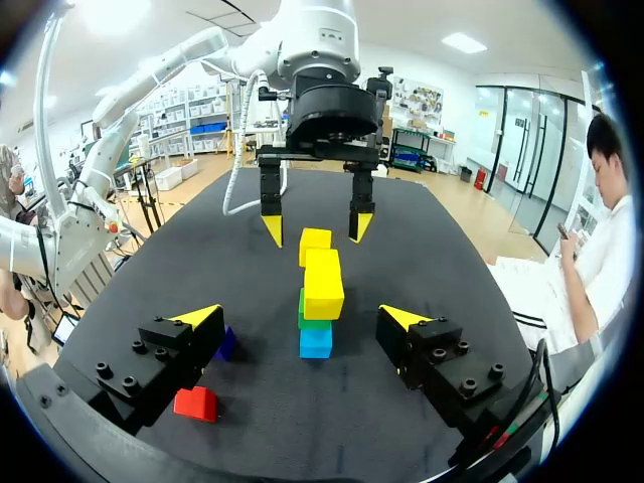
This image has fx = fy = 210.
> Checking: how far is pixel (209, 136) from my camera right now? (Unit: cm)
398.6cm
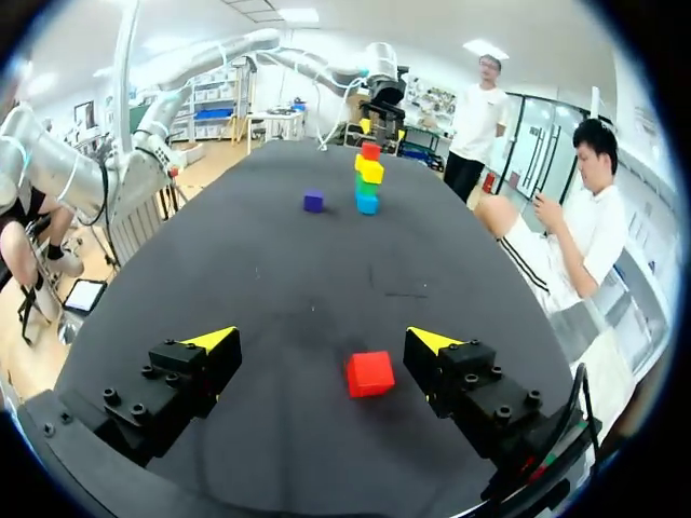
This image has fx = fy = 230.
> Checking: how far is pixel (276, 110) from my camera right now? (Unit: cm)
241.7cm
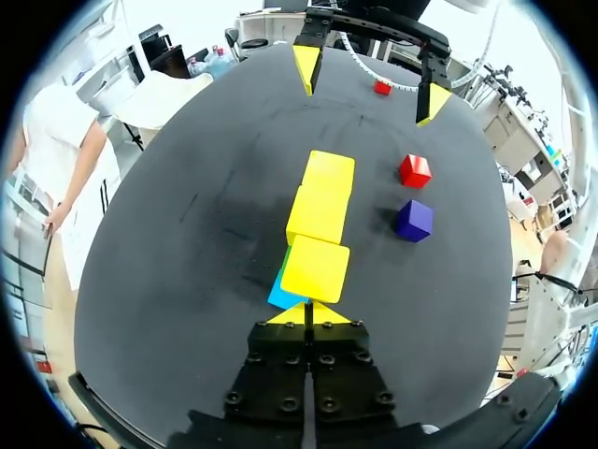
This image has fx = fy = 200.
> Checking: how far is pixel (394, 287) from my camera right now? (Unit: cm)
18.6cm
